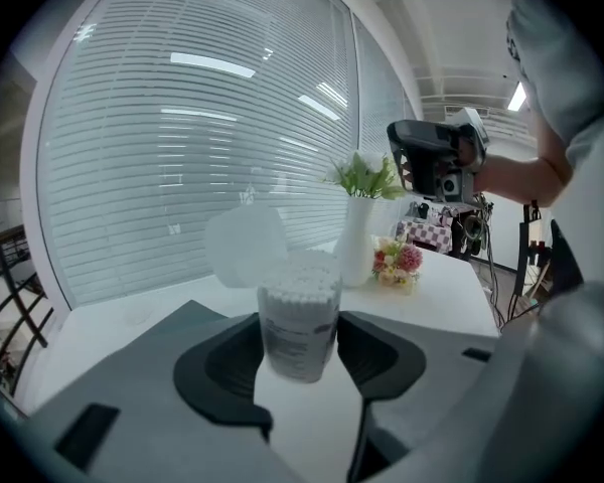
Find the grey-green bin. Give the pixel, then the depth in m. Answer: I don't see any grey-green bin in this image.
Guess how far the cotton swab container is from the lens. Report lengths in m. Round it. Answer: The camera is 0.07m from the cotton swab container.
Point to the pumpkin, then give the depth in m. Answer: I'd need a view that shows the pumpkin, and this one doesn't.
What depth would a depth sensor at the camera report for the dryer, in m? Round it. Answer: I don't see any dryer in this image.
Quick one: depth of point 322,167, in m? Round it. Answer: Somewhere near 0.57m.
